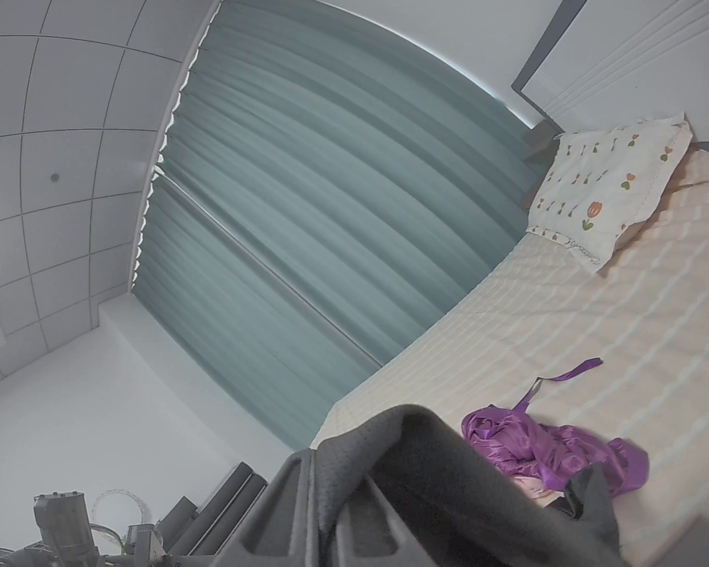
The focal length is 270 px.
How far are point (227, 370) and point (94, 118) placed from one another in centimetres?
250.4

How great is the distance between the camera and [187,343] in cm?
255.9

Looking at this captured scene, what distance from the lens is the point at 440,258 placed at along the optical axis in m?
1.590

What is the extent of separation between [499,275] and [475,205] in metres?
0.543

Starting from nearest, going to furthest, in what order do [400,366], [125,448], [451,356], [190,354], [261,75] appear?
1. [451,356]
2. [400,366]
3. [261,75]
4. [125,448]
5. [190,354]

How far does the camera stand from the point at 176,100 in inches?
66.68

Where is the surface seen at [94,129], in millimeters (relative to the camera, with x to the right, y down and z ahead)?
(-1744, -1154, 1240)

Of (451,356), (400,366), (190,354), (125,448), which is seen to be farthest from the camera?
(190,354)

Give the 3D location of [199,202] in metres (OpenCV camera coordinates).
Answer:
(-1.219, -0.676, 1.938)

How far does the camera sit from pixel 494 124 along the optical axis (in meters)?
1.298

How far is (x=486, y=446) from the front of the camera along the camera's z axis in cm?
38.0

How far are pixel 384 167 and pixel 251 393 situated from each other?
237.5 cm

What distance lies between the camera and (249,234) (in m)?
1.911

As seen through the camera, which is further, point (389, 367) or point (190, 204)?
point (190, 204)

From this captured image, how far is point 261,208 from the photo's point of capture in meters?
1.814

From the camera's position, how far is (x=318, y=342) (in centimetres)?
203.6

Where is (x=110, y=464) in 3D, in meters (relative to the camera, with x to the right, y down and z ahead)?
(-2.219, 1.653, 1.546)

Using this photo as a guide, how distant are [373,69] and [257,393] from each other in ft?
9.185

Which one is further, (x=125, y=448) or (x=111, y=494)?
(x=125, y=448)

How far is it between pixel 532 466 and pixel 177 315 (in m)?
3.034

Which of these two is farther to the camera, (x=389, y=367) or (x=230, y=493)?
(x=230, y=493)

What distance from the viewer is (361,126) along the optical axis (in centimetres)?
147.8

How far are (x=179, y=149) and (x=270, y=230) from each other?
110.5cm
